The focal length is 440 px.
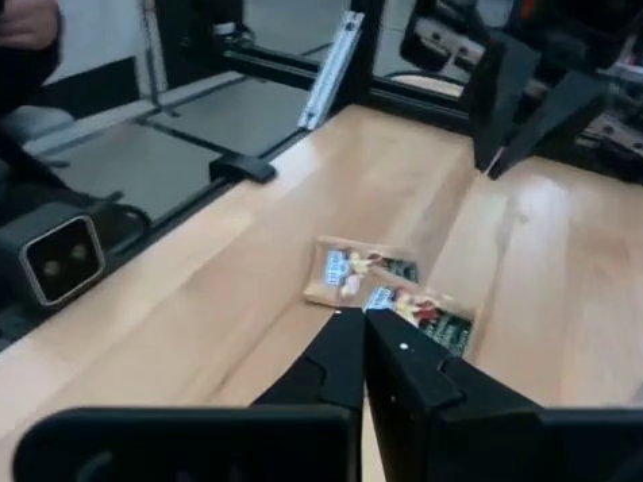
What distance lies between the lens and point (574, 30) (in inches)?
10.12

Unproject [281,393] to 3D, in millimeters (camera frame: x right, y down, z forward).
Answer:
(-6, 22, 62)

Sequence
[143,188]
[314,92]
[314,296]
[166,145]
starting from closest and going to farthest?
[314,296], [314,92], [143,188], [166,145]

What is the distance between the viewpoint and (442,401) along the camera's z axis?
6.1cm

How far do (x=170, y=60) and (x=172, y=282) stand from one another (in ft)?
8.982

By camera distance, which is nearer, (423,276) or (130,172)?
(423,276)

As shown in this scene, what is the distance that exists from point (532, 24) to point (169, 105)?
2.769 m

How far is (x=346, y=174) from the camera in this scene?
427 mm

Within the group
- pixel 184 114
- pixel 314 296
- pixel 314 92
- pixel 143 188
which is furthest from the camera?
pixel 184 114

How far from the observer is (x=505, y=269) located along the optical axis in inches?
13.22

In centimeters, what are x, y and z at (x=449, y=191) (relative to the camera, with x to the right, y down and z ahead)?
(12.2, -4.8, 42.1)

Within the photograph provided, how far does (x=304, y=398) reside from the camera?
61mm

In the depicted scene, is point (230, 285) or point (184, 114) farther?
point (184, 114)

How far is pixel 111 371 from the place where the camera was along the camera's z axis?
23.2 centimetres

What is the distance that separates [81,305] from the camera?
0.869 feet

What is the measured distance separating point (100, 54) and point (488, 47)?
96.83 inches

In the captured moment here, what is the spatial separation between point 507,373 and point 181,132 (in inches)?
97.26

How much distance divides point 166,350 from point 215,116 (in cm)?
260.1

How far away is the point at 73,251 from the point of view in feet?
0.825

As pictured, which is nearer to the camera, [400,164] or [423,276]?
[423,276]

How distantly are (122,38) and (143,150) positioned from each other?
613 mm

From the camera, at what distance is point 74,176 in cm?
201.1

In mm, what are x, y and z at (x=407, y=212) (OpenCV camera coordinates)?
(75, -25, 386)
